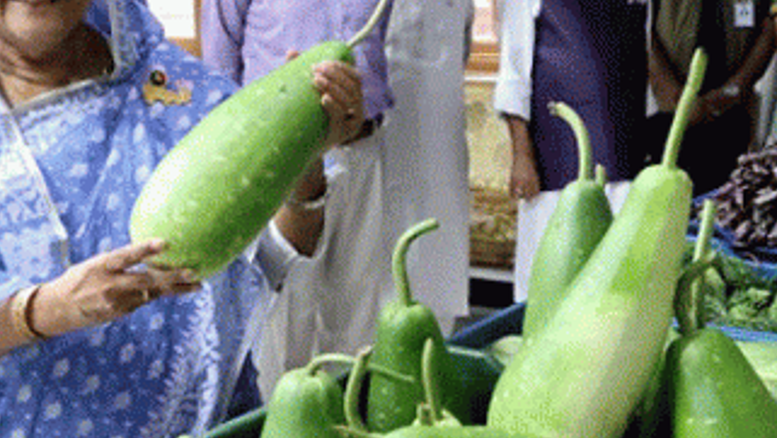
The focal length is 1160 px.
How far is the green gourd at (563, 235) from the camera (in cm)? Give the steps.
Edge pixels: (561, 102), (530, 339)
Actual size ≈ 23.9 cm
Apparent size = √((561 − 530)² + (339 − 102)²) = 239 px
Depth = focal length × actual size / apparent size = 1160 × 23.9 / 239 = 116.0 cm
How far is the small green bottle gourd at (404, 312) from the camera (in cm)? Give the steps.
Edge pixels: (435, 218), (388, 431)
Actual size ≈ 21.0 cm
Apparent size = √((435 − 388)² + (431 − 218)²) = 218 px
Depth = focal length × actual size / apparent size = 1160 × 21.0 / 218 = 111.7 cm
